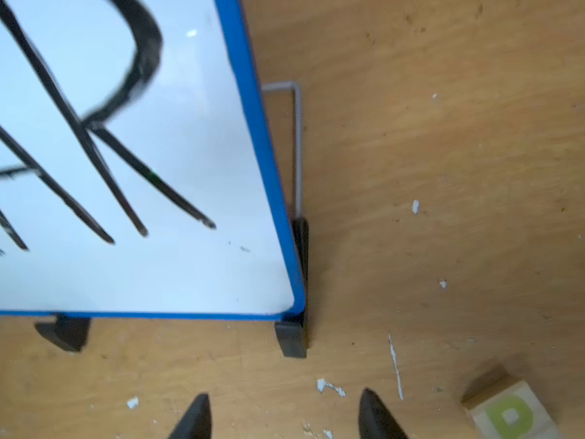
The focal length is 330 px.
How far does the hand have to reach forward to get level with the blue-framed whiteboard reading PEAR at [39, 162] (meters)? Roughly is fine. The forward distance from the fingertips along the gripper's axis to the blue-framed whiteboard reading PEAR at [39, 162] is 0.06 meters.
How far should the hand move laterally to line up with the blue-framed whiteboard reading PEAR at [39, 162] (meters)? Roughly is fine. The arm's lateral step to align the jaws with the blue-framed whiteboard reading PEAR at [39, 162] is 0.09 meters to the left.
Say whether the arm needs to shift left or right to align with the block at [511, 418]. To center on the block at [511, 418], the arm must translate right.
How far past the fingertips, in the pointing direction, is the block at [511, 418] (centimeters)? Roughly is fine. The axial distance from the jaws to the block at [511, 418] is 4 centimeters.
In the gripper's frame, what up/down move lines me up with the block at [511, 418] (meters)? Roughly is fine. The up/down move of the end effector in its own frame that lines it up with the block at [511, 418] is 0.06 meters down.
